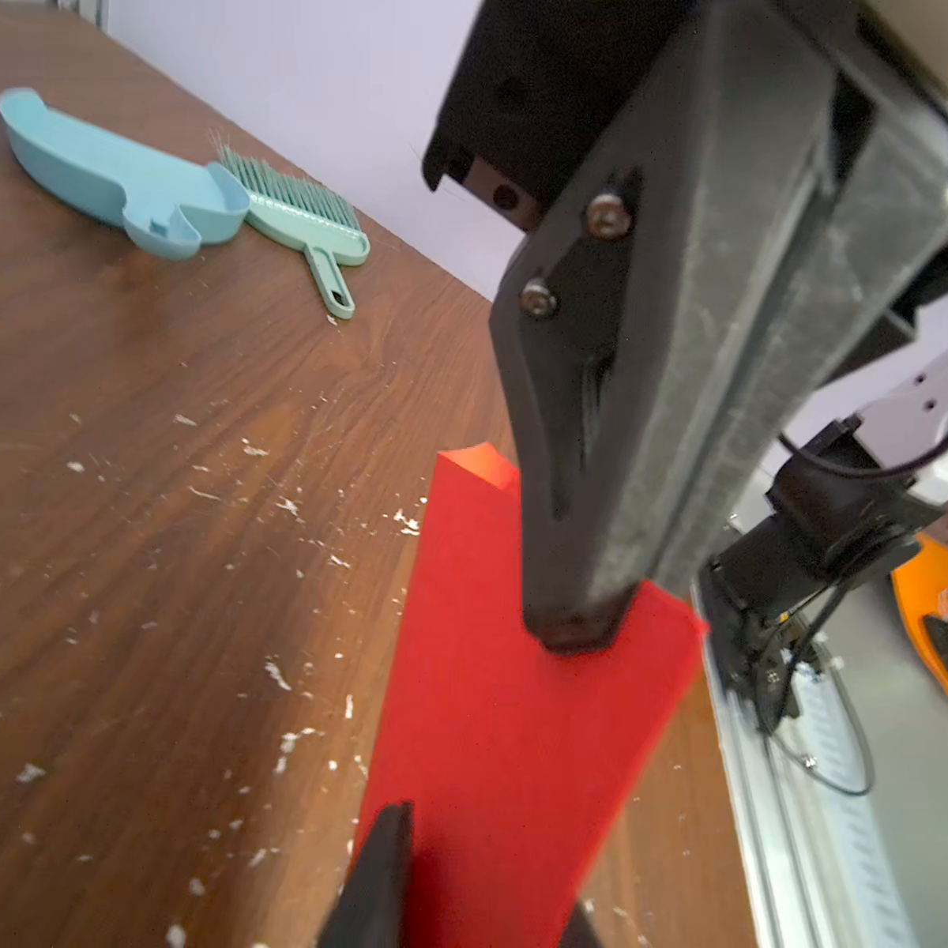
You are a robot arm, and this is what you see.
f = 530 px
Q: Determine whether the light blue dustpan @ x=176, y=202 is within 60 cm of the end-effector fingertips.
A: yes
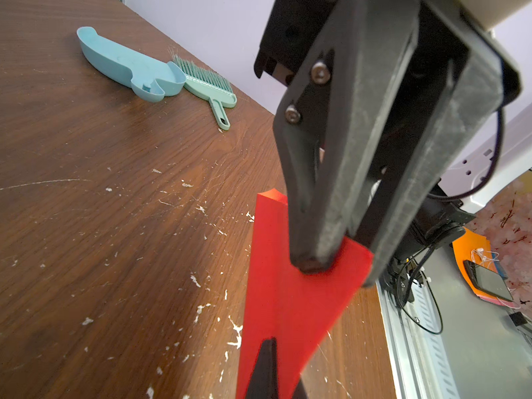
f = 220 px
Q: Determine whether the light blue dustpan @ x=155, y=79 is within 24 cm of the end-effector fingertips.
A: no
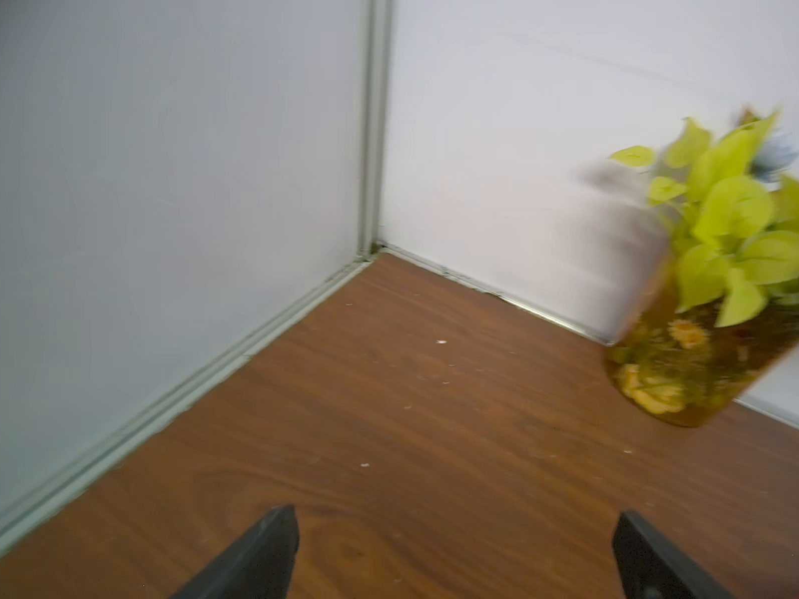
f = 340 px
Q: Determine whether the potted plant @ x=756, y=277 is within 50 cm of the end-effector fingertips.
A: yes
